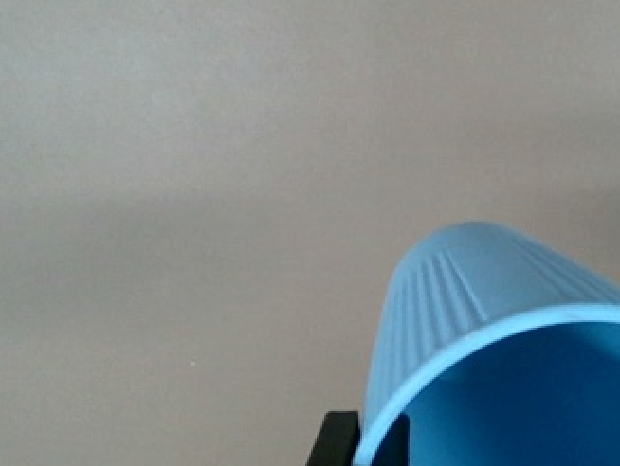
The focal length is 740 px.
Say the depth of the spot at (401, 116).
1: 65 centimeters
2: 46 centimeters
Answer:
2
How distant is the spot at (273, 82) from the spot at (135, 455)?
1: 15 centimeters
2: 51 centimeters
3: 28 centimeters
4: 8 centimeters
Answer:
3
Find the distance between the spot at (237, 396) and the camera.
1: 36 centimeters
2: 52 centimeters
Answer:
2
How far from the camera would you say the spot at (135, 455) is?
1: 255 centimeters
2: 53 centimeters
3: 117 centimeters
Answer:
2
